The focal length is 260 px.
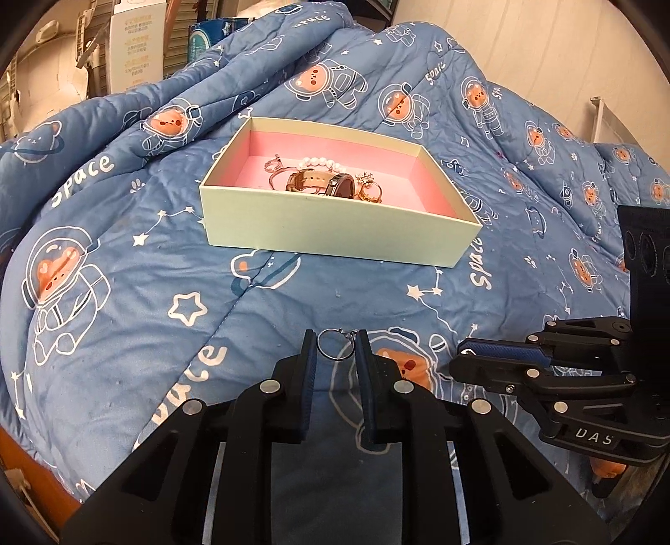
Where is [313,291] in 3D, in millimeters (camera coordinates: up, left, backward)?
(-13, 13, -160)

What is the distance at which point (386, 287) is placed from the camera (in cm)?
17.4

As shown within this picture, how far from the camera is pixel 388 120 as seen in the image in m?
0.34

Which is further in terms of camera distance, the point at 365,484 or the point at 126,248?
the point at 126,248

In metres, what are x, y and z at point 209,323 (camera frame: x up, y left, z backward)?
(-0.028, 0.068, -0.127)

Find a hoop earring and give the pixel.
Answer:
(333,344)

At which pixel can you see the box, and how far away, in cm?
(335, 235), 16.9 cm

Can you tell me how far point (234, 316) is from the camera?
135 mm

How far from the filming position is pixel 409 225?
0.546ft

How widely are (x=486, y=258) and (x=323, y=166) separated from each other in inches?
7.85

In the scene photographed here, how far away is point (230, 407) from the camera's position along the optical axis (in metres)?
0.07

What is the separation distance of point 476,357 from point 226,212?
0.554 ft

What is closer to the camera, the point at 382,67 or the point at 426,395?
the point at 426,395

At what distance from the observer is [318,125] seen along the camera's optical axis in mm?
241

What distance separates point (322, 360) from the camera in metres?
0.13

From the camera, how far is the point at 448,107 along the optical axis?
14.88 inches

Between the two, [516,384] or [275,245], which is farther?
[275,245]

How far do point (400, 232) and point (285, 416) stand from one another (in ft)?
0.45

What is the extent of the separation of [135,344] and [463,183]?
1.361 ft
